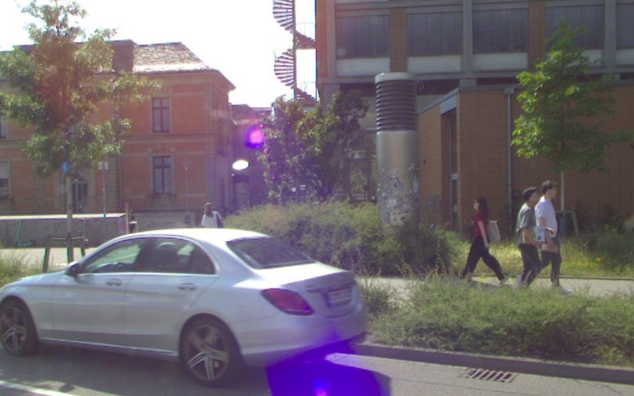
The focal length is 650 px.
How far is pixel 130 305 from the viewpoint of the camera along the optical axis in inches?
253

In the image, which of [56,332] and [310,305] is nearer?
[310,305]

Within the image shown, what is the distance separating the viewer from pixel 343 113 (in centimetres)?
2926

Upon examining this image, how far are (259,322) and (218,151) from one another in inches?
1663

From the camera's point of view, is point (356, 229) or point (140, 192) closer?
point (356, 229)

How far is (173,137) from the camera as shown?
4588cm

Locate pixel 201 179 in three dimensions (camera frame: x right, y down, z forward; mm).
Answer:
(-8257, -1264, 45851)

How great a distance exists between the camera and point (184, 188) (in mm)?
45939

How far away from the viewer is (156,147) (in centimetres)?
4608

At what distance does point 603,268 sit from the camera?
43.4ft

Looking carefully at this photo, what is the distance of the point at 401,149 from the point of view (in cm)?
1456

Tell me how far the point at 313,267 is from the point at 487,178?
1615cm

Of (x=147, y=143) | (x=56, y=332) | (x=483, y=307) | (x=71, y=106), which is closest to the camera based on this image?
(x=56, y=332)

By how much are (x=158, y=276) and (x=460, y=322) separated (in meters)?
3.39

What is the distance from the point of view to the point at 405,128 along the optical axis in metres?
14.6

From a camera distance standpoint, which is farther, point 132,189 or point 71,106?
point 132,189

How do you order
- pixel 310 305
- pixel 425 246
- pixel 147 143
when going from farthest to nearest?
pixel 147 143 → pixel 425 246 → pixel 310 305

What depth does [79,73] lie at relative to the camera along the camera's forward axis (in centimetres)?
1136

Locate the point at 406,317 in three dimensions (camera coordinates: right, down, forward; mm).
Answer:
(1080, 1399, 7916)

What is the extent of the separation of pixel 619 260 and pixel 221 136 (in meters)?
38.1

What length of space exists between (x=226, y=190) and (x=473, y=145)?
30977mm

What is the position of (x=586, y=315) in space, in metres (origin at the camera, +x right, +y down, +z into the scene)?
(2.95, 1.25, 7.28)

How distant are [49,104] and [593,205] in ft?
54.3
